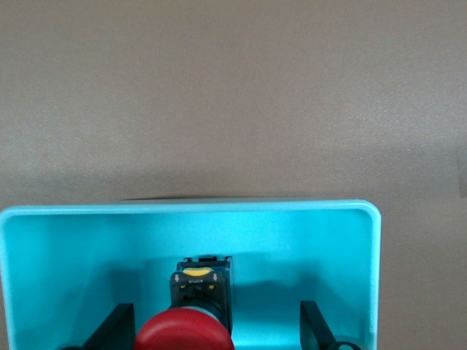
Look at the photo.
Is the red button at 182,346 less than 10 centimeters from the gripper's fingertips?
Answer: Yep
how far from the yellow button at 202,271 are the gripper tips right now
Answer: ~3.1 centimeters
